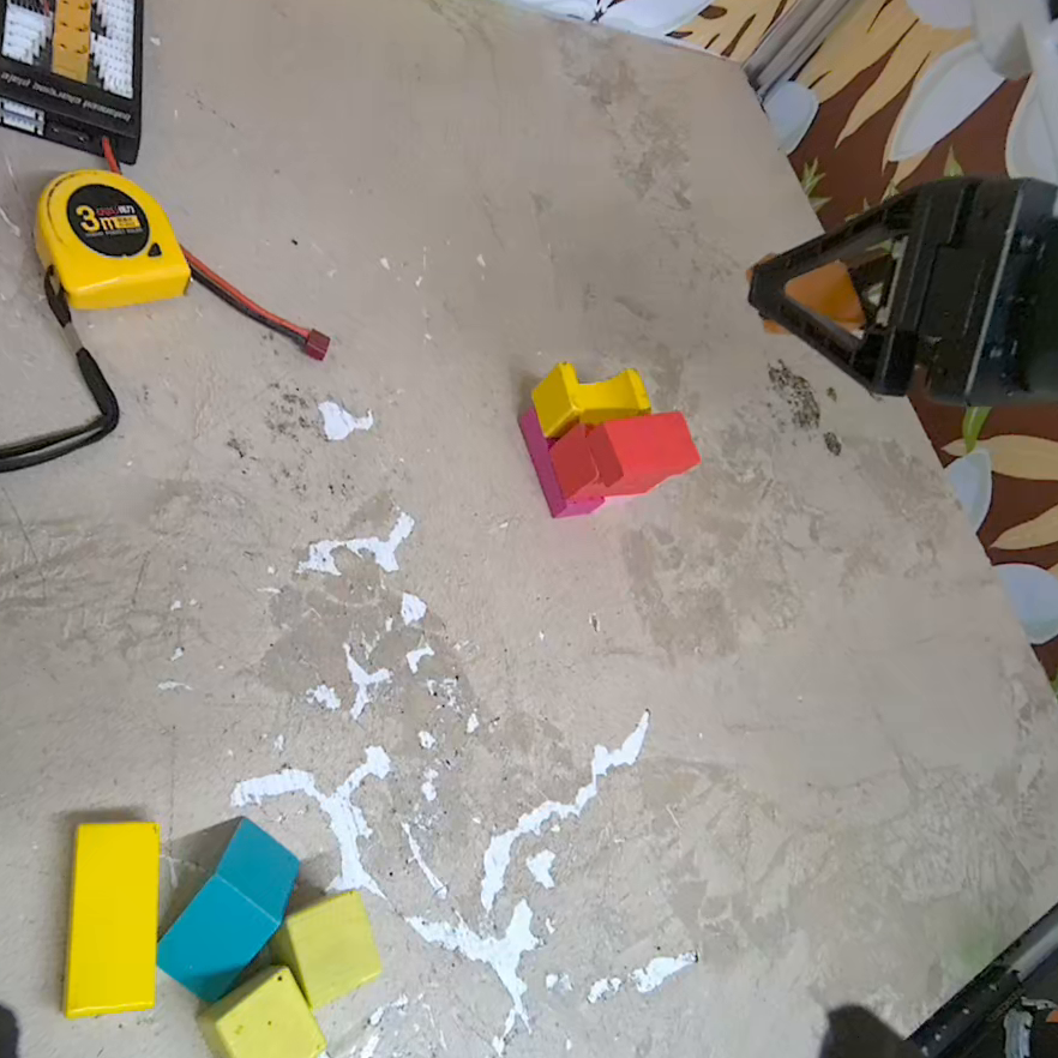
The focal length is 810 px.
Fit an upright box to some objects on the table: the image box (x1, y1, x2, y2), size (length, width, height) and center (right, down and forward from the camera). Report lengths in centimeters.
1. teal block: [158, 820, 299, 1003]; [5.2, 2.9, 2.7]; [-10.7, 13.1, 27.4] cm
2. yellow tape measure: [35, 170, 191, 312]; [5.6, 5.6, 2.9]; [-19.2, -11.6, 35.4] cm

